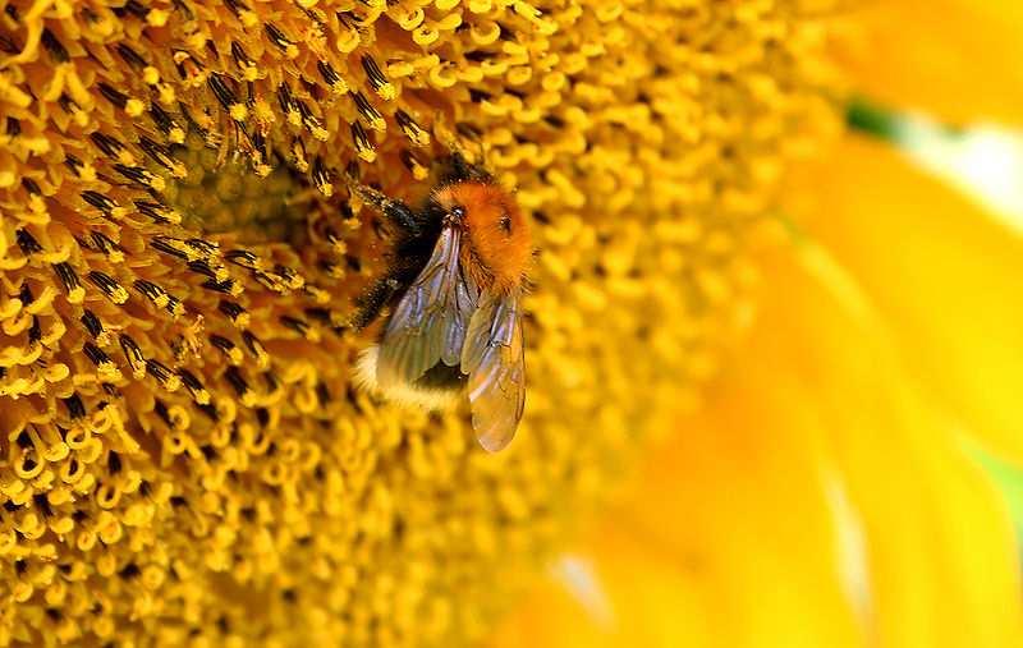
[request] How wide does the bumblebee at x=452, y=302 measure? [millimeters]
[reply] ~8 mm
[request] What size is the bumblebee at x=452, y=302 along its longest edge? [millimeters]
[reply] ~14 mm
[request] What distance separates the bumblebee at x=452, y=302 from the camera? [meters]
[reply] ~0.110 m
